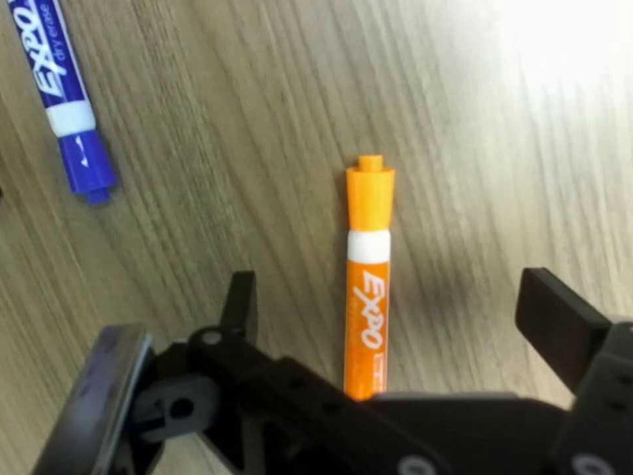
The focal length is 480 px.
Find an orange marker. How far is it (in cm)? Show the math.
Location: (369, 177)
Edges: (347, 277), (389, 277)
Span in the image = 389 − 347 = 42 px
Physical span ≈ 1.8 cm
Depth = focal length × physical span / span in the image = 480 × 1.8 / 42 = 20.6 cm
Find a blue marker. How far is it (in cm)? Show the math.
Location: (93, 175)
Edges: (43, 104), (85, 90)
Span in the image = √((85 − 43)² + (104 − 90)²) = 44 px
Physical span ≈ 1.7 cm
Depth = focal length × physical span / span in the image = 480 × 1.7 / 44 = 18.5 cm
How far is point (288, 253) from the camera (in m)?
0.216
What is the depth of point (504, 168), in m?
0.197
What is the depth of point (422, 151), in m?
0.199
